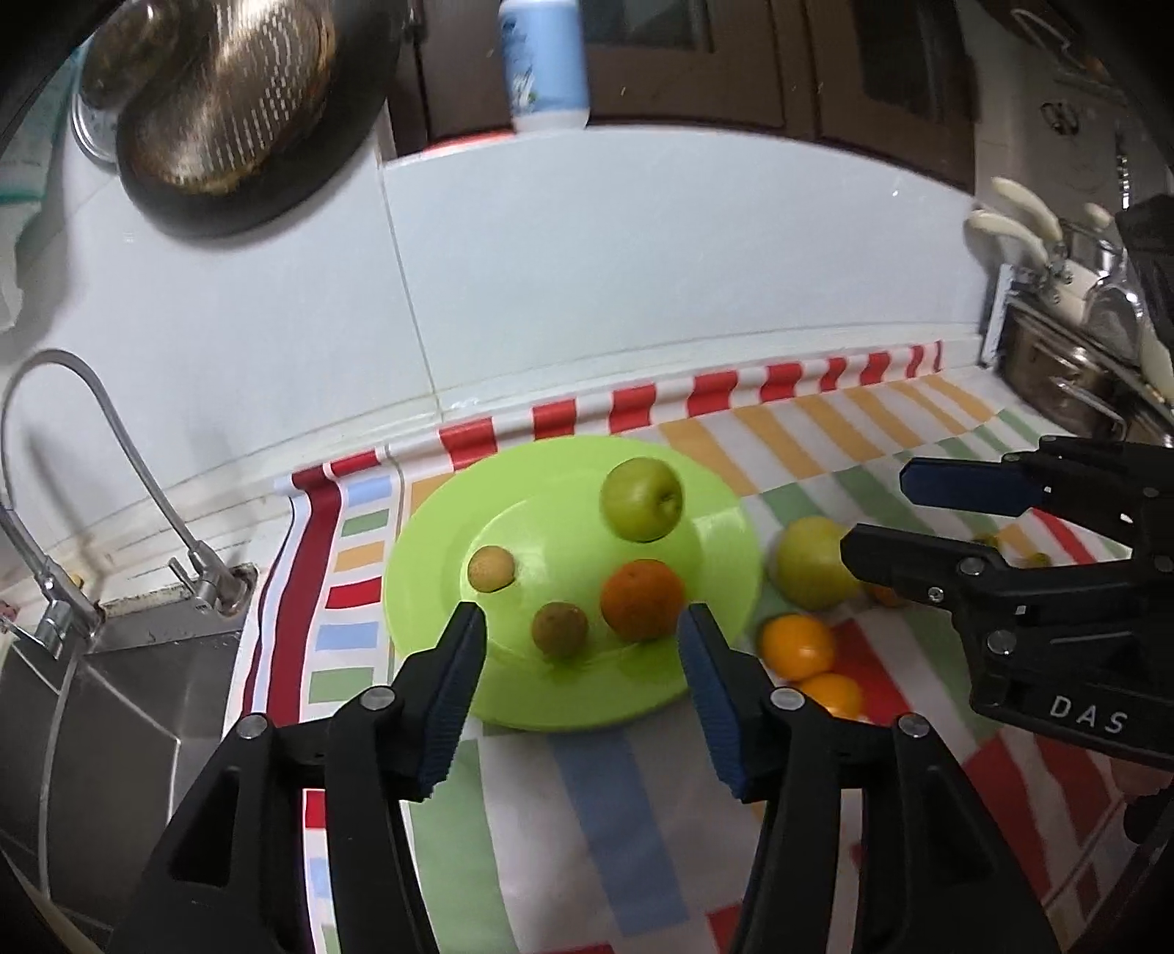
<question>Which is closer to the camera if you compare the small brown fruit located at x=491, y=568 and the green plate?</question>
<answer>the small brown fruit</answer>
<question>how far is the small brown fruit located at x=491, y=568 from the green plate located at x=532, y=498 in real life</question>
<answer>approximately 7.9 centimeters</answer>
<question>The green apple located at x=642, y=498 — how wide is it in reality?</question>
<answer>approximately 4.9 centimeters</answer>
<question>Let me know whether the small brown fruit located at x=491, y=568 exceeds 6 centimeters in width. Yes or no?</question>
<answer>no</answer>
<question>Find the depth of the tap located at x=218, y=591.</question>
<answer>approximately 27.2 centimeters</answer>
